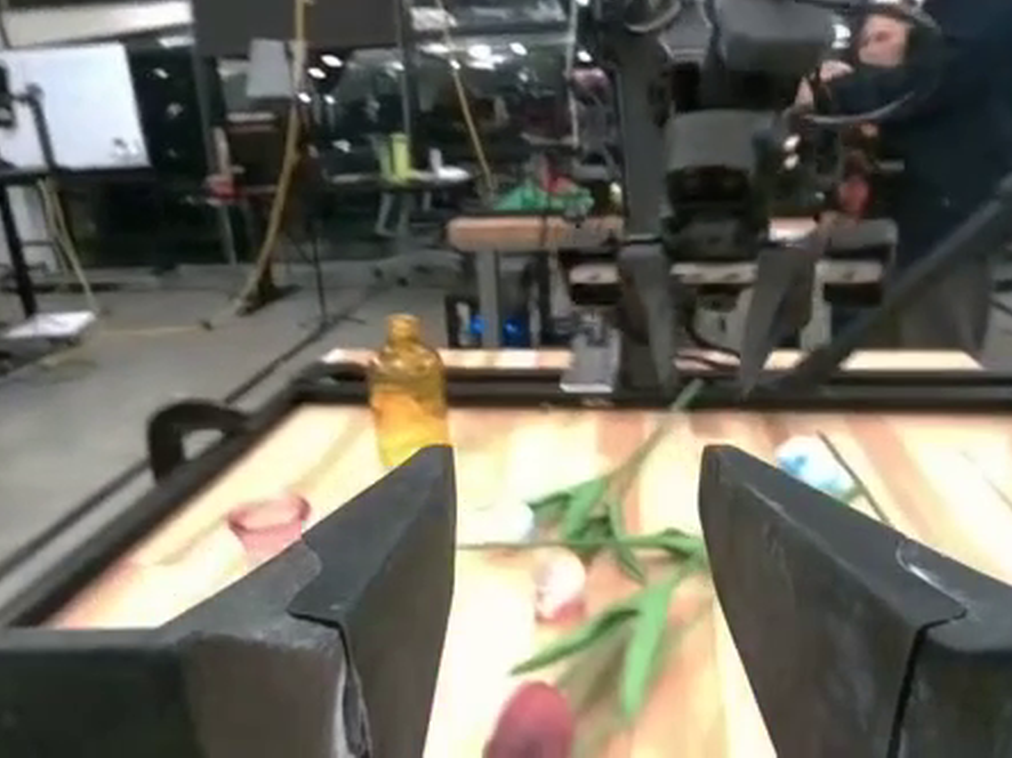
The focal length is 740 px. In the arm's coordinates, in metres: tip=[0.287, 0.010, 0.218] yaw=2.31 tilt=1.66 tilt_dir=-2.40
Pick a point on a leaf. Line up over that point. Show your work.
Leaf: pixel (585, 633)
Spot straight below the gripper: below the picture
Offset right in the picture ≈ 0.024 m
Offset up in the picture ≈ 0.254 m
Picture right, in the arm's axes = (cos(yaw), sin(yaw)) = (cos(2.31), sin(2.31)) = (-0.674, 0.739)
Picture up, in the arm's axes = (-sin(yaw), cos(yaw)) = (-0.739, -0.674)
Move = offset right · picture right + offset up · picture up = 0.024 · (-0.674, 0.739) + 0.254 · (-0.739, -0.674) = (-0.204, -0.153) m
New position = tip + move = (0.287, 0.010) + (-0.204, -0.153) = (0.083, -0.143) m
Length of the move = √((-0.204)² + (-0.153)²) = 0.255 m
Lined up before moving (within 0.02 m)? 0.255 ≥ 0.02, so no
